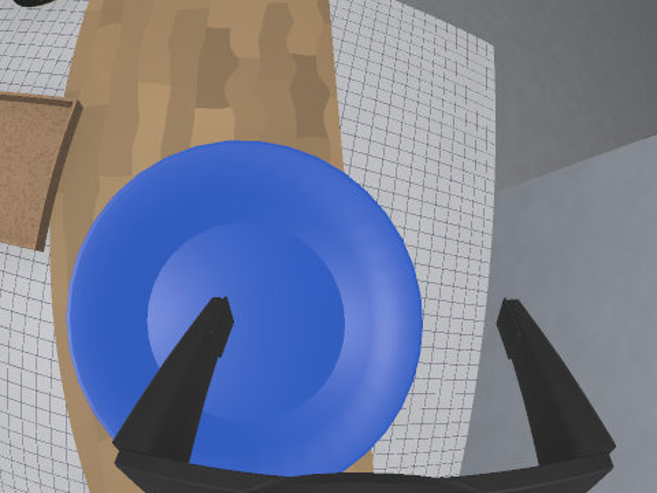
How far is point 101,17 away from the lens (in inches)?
9.15

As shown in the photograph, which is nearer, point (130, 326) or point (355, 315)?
point (130, 326)

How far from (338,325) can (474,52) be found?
0.296 meters

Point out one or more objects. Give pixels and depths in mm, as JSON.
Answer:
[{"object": "plate", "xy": [285, 292], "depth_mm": 248}, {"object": "tray", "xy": [0, 165], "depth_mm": 200}]

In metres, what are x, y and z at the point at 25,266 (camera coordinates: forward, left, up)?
(0.204, 0.210, -0.013)

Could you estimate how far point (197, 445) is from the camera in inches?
8.30

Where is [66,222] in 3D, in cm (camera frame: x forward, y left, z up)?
(21.5, 17.8, 1.6)

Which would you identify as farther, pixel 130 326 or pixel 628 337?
pixel 628 337

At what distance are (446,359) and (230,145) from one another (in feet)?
0.733

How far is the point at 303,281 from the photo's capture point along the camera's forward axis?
25.2 cm

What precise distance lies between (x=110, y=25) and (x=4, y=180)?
14.3 centimetres

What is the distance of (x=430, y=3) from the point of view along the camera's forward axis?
1157mm

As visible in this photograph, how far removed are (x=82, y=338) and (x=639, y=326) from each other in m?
0.617

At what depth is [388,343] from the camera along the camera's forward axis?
0.822 feet

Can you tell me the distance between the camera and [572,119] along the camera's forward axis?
130.1 cm

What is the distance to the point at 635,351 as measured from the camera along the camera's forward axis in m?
0.391

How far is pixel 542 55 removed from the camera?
4.281 feet
